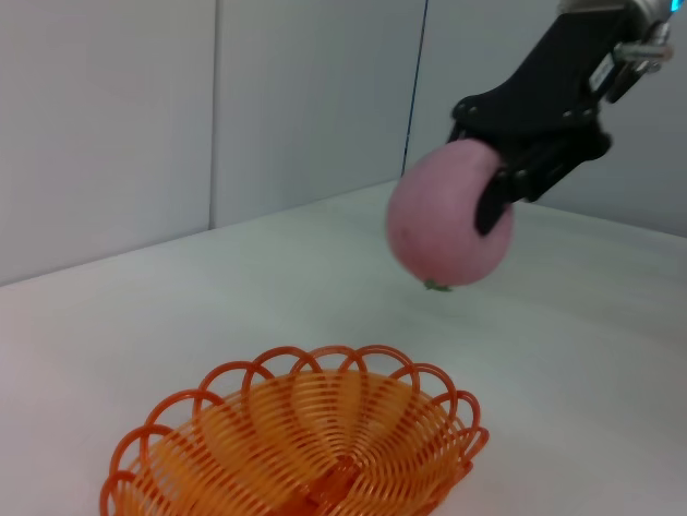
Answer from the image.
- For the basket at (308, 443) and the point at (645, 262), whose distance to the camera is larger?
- The point at (645, 262).
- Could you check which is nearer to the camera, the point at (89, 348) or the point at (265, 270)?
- The point at (89, 348).
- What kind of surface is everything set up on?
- It is a plain, smooth white surface with pale panels behind it.
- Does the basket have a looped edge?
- Yes, it does.
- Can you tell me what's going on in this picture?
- A black gripper is holding a round pink object that looks like a fruit above a white surface, near an orange woven basket.
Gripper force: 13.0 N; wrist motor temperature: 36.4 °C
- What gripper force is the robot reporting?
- 13.0 N
